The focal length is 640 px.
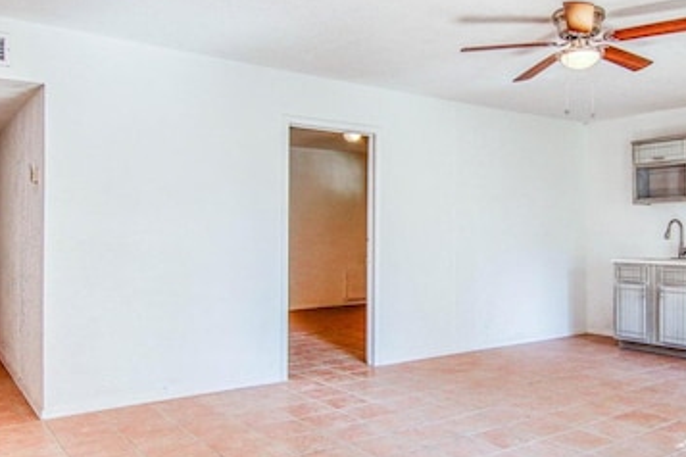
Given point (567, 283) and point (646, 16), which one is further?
point (567, 283)

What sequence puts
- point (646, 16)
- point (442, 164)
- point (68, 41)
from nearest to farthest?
1. point (646, 16)
2. point (68, 41)
3. point (442, 164)

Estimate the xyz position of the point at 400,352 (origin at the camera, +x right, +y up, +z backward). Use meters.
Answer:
(0.54, -1.13, -5.77)

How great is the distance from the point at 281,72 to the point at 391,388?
103 inches

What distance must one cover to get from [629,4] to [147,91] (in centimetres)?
324

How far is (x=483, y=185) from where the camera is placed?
630 centimetres

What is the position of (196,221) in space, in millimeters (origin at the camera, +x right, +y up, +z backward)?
(-1032, 48, -4855)

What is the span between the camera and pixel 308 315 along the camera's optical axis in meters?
9.29

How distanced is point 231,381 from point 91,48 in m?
2.53

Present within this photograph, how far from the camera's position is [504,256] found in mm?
6436

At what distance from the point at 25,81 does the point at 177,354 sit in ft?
6.70

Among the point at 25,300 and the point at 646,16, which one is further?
the point at 25,300

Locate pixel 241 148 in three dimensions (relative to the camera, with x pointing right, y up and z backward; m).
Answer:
(-0.75, 0.61, -5.03)

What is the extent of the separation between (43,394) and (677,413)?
4.08 meters

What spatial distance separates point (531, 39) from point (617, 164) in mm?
3238

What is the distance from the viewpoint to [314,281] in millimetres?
10055

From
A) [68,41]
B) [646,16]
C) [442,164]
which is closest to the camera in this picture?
[646,16]

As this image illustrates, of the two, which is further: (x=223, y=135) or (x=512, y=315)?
(x=512, y=315)

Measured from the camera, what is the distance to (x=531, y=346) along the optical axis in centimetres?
633

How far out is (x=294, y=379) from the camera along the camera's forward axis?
529 cm

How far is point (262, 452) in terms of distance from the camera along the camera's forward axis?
3.55 meters

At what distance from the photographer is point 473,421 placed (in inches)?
154

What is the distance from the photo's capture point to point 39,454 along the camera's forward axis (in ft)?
12.2
